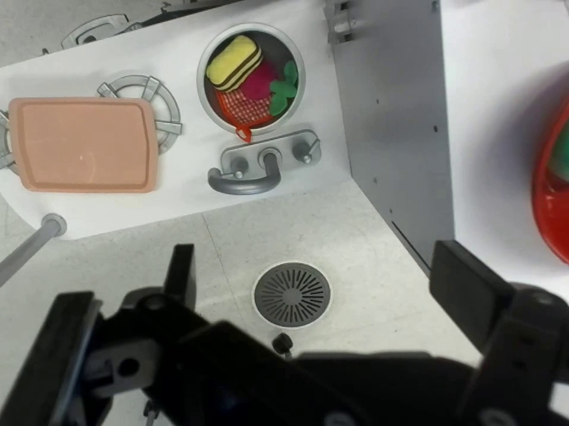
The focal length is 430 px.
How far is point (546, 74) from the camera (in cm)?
28.4
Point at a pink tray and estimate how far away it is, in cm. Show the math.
Pixel: (86, 145)
Edge pixels: (12, 145), (156, 145)
Size in pixels = 156 - 12 = 144 px
True size ≈ 22.7 cm
Distance = focal length * true size / size in pixels = 430 * 22.7 / 144 = 67.8 cm
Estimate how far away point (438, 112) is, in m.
0.31
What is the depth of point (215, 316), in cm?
134.7
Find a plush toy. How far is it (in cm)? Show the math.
Pixel: (231, 58)
Edge pixels: (213, 84), (255, 43)
Size in pixels = sqrt((255 - 213)^2 + (84 - 43)^2) = 59 px
True size ≈ 8.5 cm
Distance = focal length * true size / size in pixels = 430 * 8.5 / 59 = 61.9 cm
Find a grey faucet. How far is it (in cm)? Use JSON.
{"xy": [246, 184], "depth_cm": 56.2}
